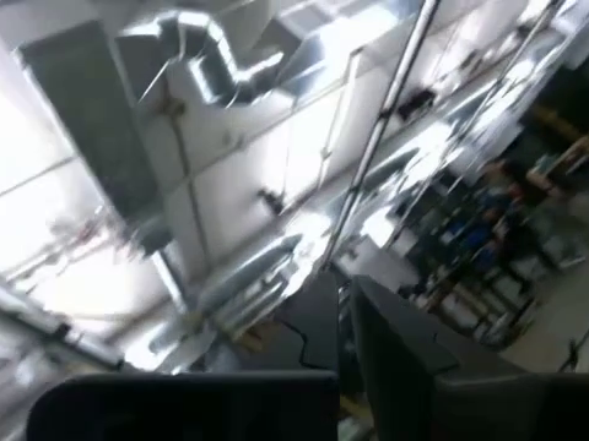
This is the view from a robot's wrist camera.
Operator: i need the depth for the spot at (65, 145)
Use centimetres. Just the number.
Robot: 184.7
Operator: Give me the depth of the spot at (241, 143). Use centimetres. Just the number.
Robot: 255.6
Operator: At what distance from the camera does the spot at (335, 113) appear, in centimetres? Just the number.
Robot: 293.0
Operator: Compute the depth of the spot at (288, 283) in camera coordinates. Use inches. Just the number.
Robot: 165.3
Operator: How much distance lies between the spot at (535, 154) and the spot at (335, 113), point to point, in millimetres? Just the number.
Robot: 2320
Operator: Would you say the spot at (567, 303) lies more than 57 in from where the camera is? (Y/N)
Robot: Y.
